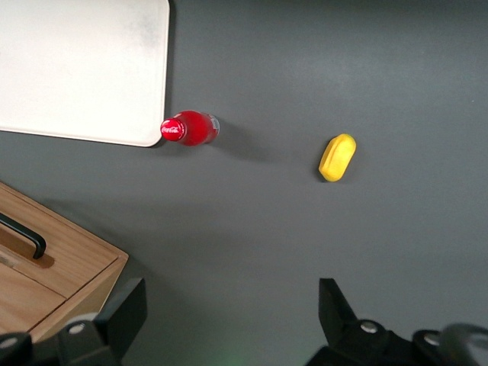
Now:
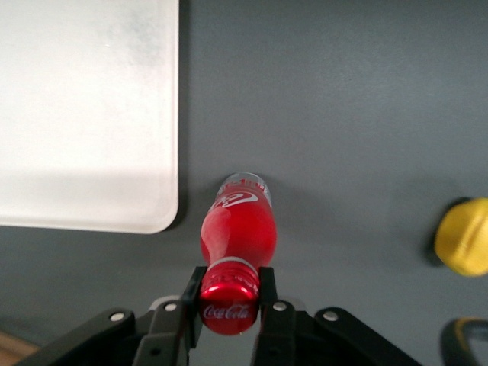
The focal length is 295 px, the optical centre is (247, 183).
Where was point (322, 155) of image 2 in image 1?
[250, 105]
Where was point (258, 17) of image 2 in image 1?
[214, 21]
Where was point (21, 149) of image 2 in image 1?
[75, 92]
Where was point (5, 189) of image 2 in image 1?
[63, 116]
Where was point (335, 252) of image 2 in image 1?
[258, 167]
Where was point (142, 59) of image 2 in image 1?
[147, 43]
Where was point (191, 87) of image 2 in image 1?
[174, 60]
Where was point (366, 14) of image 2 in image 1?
[276, 22]
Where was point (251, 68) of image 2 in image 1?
[209, 50]
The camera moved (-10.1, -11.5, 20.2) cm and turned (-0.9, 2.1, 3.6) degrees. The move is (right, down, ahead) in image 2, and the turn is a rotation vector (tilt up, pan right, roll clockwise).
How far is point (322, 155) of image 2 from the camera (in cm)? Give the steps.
In image 1: (250, 105)
Lens distortion: small
With the camera's turn undone = (250, 105) rotated by (0.9, -2.1, -3.6) degrees = (234, 100)
Parallax in x = 234 - 322 = -88 px
Pixels from centre = 234 - 247 = -13 px
Depth = (focal length * move right - pixels from centre * move ahead) / parallax = (295 * (-10.1) - (-13) * 20.2) / (-88) = (-2979.5 - (-262.6)) / (-88) = -2716.9 / (-88) = 30.9 cm
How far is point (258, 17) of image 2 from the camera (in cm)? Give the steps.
In image 1: (214, 21)
Lens distortion: small
With the camera's turn undone = (214, 21) rotated by (0.9, -2.1, -3.6) degrees = (192, 17)
Parallax in x = 192 - 258 = -66 px
Pixels from centre = 192 - 247 = -55 px
Depth = (focal length * move right - pixels from centre * move ahead) / parallax = (295 * (-10.1) - (-55) * 20.2) / (-66) = (-2979.5 - (-1111)) / (-66) = -1868.5 / (-66) = 28.3 cm
